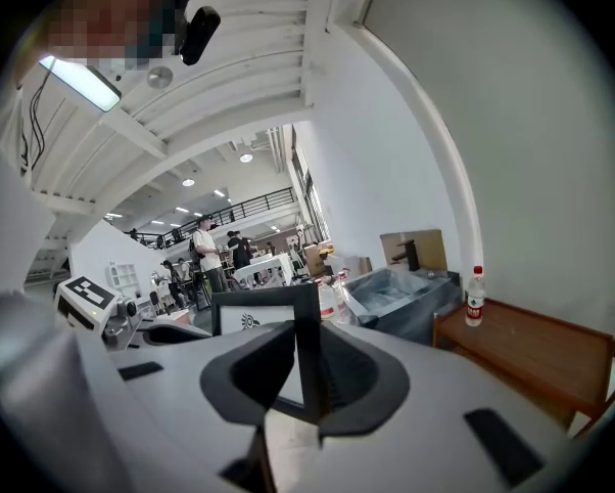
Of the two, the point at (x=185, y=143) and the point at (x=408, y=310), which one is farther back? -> point at (x=185, y=143)
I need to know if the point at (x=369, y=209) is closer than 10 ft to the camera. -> yes
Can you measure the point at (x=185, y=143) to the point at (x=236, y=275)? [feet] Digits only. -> 6.1
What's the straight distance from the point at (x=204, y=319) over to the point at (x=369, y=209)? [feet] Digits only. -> 11.3
